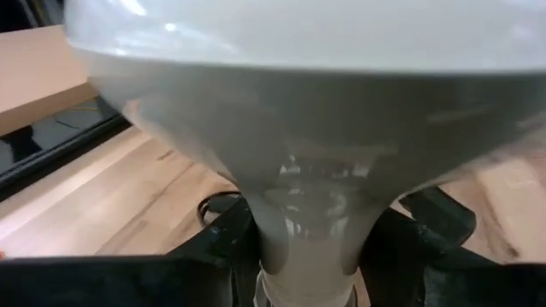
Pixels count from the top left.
Estimate the camera's range to pixel x=57, y=170. [m] Digits only.
Answer:
0.290
Farther one, pixel x=313, y=19 or pixel x=478, y=247?
Answer:
pixel x=478, y=247
Pixel x=219, y=262 or pixel x=328, y=275: which one is farther away from the camera?
Answer:
pixel x=328, y=275
Depth reading at pixel x=240, y=282 in m? Digits only.
Answer:
0.065
